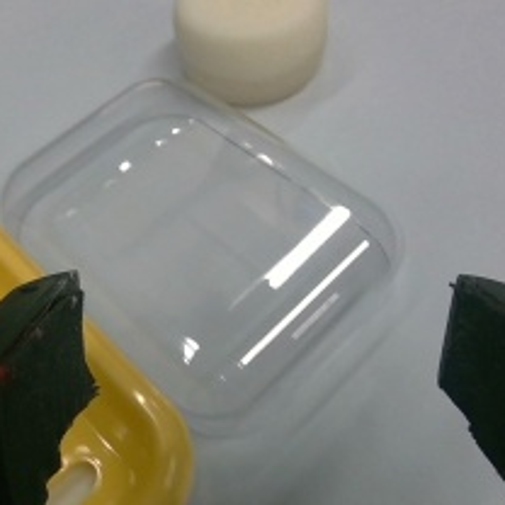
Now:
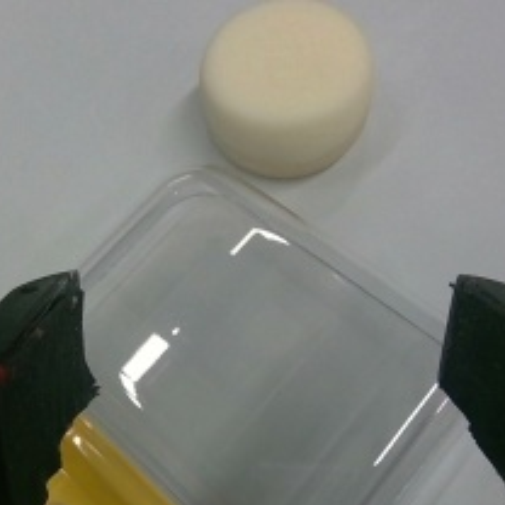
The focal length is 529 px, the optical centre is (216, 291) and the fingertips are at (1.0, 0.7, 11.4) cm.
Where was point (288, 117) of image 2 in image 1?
[246, 32]
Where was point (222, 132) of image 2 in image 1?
[188, 54]
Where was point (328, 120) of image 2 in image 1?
[284, 38]
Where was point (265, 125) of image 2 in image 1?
[224, 38]
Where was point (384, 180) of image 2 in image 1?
[338, 110]
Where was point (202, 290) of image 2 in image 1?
[160, 187]
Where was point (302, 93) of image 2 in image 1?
[260, 14]
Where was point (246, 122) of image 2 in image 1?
[207, 37]
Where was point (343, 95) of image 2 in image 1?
[298, 14]
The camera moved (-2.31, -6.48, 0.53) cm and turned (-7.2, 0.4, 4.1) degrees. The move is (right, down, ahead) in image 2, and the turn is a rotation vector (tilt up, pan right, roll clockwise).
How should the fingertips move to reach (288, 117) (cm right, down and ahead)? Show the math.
Match in image 1: (246, 32)
Lens distortion: small
Corrected for the turn = (246, 32) rotated by (7.2, -0.4, -4.1) degrees = (222, -58)
Disparity in y = -58 - 117 = -175 px
Pixels from centre = -58 - 291 = -349 px
Depth = (focal length * move down - pixels from centre * move ahead) / disparity = (529 * (-6.48) - (-349) * 0.53) / (-175) = (-3427.92 - (-184.97)) / (-175) = -3242.95 / (-175) = 18.5 cm
Right of the camera = (x - centre x) * depth / focal length = (288 - 216) * 18.5 / 529 = 2.5 cm
Down from the camera = (y - centre y) * depth / focal length = (117 - 291) * 18.5 / 529 = -6.1 cm
Offset = (right, down, depth) - fingertips = (2.5, -6.1, 18.5) - (1.0, 0.7, 11.4) = (1.5, -6.8, 7.1) cm
Between the fingers? no
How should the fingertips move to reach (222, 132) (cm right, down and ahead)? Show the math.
Match in image 1: (188, 54)
Lens distortion: small
Corrected for the turn = (188, 54) rotated by (7.2, -0.4, -4.1) degrees = (162, -28)
Disparity in y = -28 - 132 = -160 px
Pixels from centre = -28 - 291 = -319 px
Depth = (focal length * move down - pixels from centre * move ahead) / disparity = (529 * (-6.48) - (-319) * 0.53) / (-160) = (-3427.92 - (-169.07)) / (-160) = -3258.85 / (-160) = 20.4 cm
Right of the camera = (x - centre x) * depth / focal length = (222 - 216) * 20.4 / 529 = 0.2 cm
Down from the camera = (y - centre y) * depth / focal length = (132 - 291) * 20.4 / 529 = -6.1 cm
Offset = (right, down, depth) - fingertips = (0.2, -6.1, 20.4) - (1.0, 0.7, 11.4) = (-0.8, -6.8, 9.0) cm
Between the fingers? no
